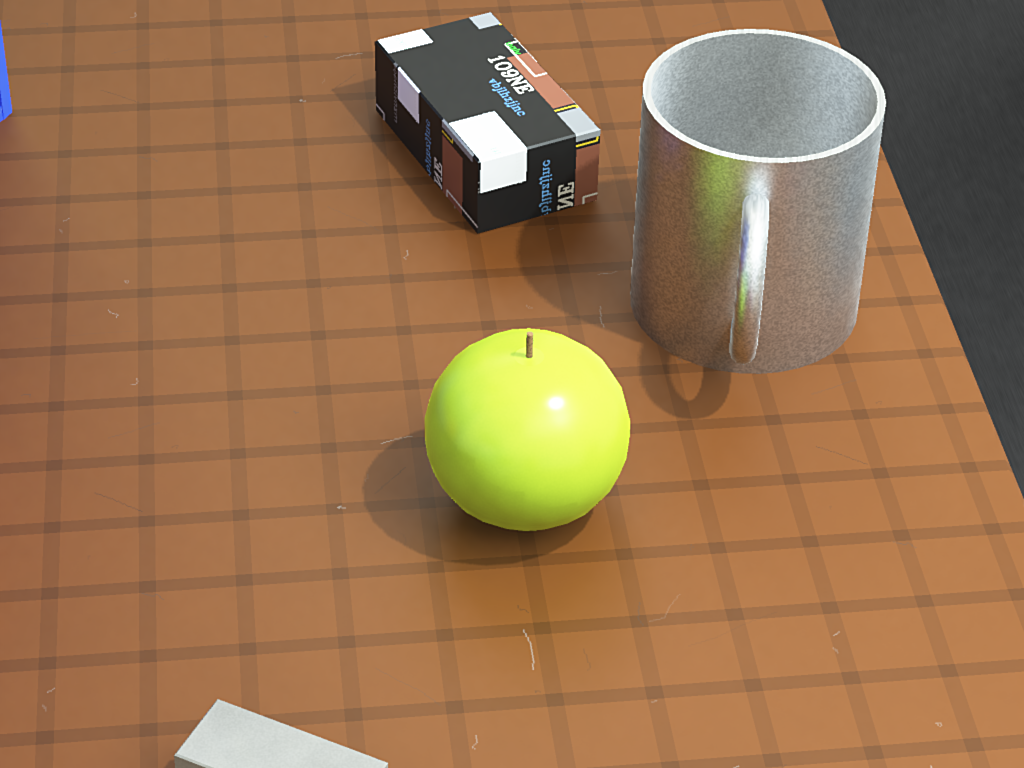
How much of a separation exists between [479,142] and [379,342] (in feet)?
0.331

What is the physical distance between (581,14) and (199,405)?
0.325 meters

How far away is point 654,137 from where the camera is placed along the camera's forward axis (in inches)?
36.95

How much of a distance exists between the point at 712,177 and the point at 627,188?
0.150 m

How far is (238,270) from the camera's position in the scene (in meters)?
1.022

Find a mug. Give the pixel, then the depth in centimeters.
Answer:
(750, 222), 90.8 centimeters

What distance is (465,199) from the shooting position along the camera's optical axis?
1.044 metres

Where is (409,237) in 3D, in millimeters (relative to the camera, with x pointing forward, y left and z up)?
(1041, 43, 61)

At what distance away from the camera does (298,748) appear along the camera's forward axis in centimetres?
78.7

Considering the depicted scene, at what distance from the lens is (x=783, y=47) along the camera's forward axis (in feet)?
3.227

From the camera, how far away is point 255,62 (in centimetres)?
114.2

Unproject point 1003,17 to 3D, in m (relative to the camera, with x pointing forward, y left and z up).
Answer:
(2.760, -0.540, 0.403)

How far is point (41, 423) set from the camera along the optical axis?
0.946m

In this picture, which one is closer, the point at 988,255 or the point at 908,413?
the point at 908,413

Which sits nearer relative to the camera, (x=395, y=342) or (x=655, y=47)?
(x=395, y=342)

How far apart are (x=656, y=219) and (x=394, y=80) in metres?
0.176

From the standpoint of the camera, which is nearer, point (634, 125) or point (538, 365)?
point (538, 365)

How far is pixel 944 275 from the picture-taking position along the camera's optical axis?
239.6 cm
